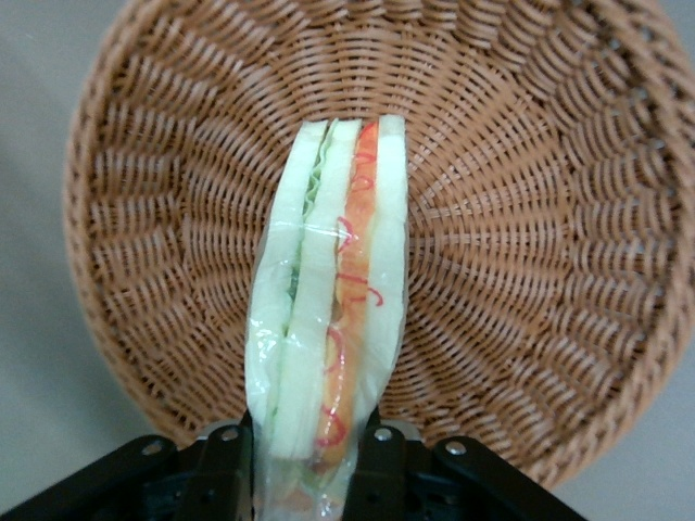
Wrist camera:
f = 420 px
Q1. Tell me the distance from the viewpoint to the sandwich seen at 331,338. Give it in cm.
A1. Estimated at 13.7 cm.

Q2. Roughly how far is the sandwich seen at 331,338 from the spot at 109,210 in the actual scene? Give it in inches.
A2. 6.0 in

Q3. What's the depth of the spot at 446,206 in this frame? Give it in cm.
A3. The spot at 446,206 sits about 21.9 cm away.

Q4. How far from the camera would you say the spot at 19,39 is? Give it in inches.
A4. That's 9.8 in.

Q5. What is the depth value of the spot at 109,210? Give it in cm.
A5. Roughly 21.6 cm from the viewpoint.

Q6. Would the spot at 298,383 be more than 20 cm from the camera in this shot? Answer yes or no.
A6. No

